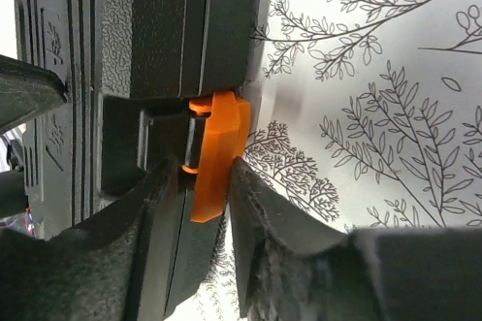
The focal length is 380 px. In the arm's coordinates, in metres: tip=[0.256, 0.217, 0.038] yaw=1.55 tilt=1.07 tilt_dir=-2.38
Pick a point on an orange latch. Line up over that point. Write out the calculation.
Orange latch: at (227, 126)
Going straight down, the gripper lands at: (202, 164)
Gap right in the picture ≈ 0.012 m
Gap up in the picture ≈ 0.017 m
Picture right, in the arm's axes = (cos(yaw), sin(yaw)) = (cos(1.55), sin(1.55)) = (0.021, 1.000)
Picture up, in the arm's axes = (-sin(yaw), cos(yaw)) = (-1.000, 0.021)
Move = gap right · picture right + gap up · picture up = 0.012 · (0.021, 1.000) + 0.017 · (-1.000, 0.021) = (-0.017, 0.012) m
New position = tip + move = (0.256, 0.217) + (-0.017, 0.012) = (0.239, 0.229) m
Length of the move = √((-0.017)² + 0.012²) = 0.021 m
Lined up to begin with (within 0.02 m)? 0.021 ≥ 0.02, so no
